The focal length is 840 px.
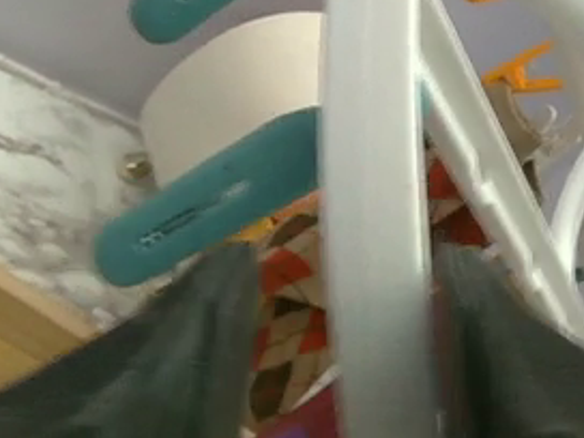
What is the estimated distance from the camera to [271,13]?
2.439 ft

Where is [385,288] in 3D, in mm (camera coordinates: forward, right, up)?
(118, 13, -10)

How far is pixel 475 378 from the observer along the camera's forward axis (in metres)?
0.095

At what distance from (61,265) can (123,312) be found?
67 millimetres

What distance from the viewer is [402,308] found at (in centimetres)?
11.8

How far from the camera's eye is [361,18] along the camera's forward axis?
0.120 metres

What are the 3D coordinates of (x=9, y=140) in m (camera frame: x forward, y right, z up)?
(0.743, -0.239, 0.068)

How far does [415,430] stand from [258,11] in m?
0.661

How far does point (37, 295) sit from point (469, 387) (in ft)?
1.842

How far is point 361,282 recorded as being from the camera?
0.388 feet

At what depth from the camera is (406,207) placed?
0.117m

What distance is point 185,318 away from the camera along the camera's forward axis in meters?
0.108

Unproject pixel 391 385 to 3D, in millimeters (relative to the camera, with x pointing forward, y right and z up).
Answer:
(119, 14, -23)

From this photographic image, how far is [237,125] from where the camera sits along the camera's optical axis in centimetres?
68.5

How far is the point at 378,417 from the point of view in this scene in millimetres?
119
